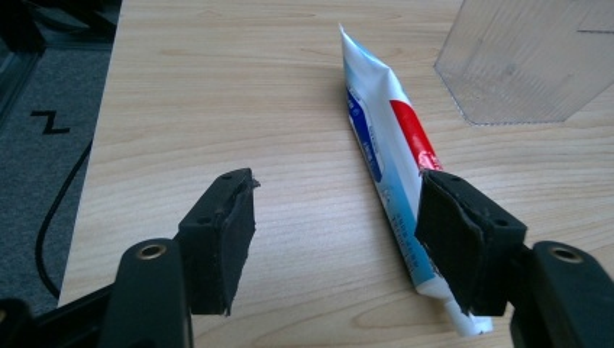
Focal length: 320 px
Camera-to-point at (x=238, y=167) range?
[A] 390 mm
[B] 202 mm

B

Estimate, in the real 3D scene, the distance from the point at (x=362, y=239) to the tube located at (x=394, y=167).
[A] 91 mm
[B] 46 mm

B

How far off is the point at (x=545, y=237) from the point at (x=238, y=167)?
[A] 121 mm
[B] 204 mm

B

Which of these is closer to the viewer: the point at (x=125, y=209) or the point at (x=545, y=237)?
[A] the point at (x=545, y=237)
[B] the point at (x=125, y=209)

B

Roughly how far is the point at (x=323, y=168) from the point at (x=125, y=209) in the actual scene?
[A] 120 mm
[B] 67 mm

A

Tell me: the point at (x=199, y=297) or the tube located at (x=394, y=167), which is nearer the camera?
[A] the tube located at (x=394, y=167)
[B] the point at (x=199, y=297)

B

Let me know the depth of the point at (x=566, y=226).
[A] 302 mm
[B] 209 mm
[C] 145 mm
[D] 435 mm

B

